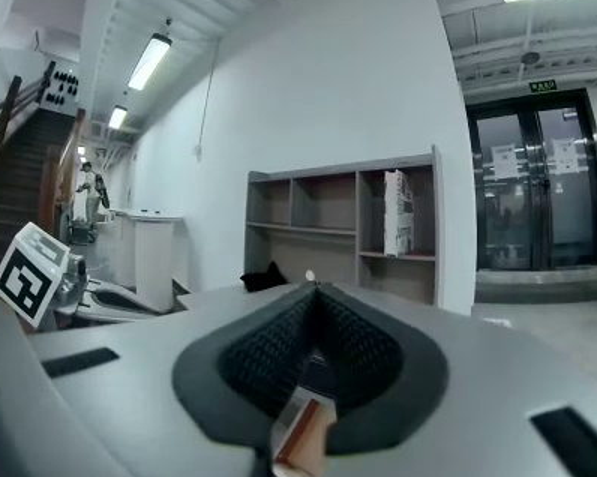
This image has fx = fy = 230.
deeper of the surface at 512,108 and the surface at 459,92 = The surface at 512,108
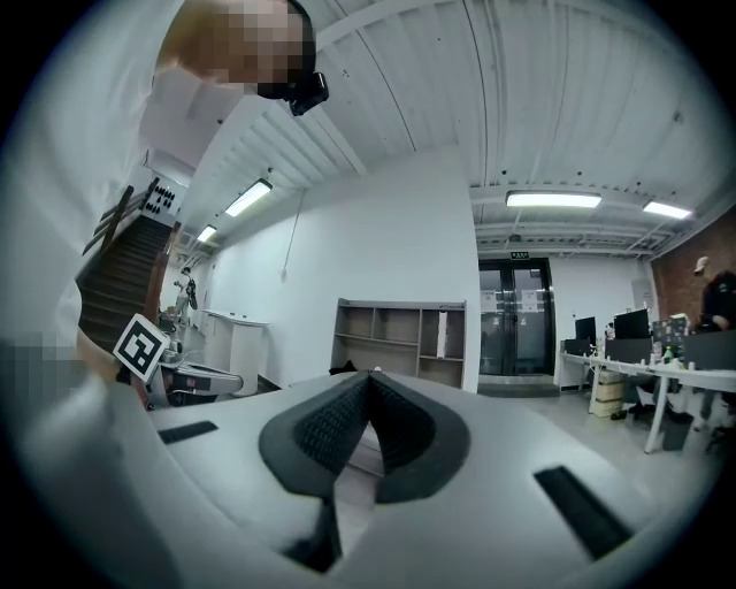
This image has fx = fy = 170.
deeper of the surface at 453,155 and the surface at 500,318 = The surface at 500,318
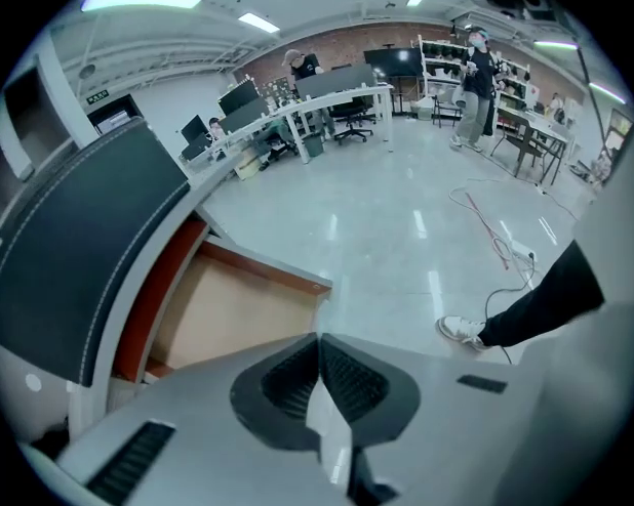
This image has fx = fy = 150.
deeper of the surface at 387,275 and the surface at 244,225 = The surface at 244,225
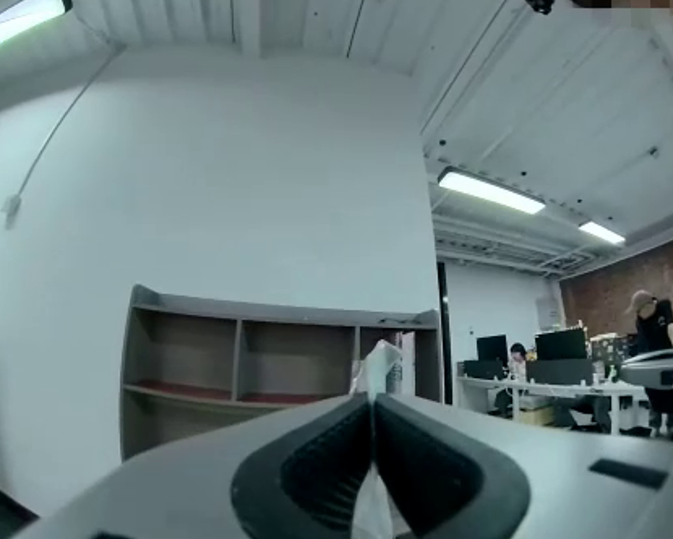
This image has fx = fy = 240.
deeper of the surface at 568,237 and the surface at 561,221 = The surface at 568,237
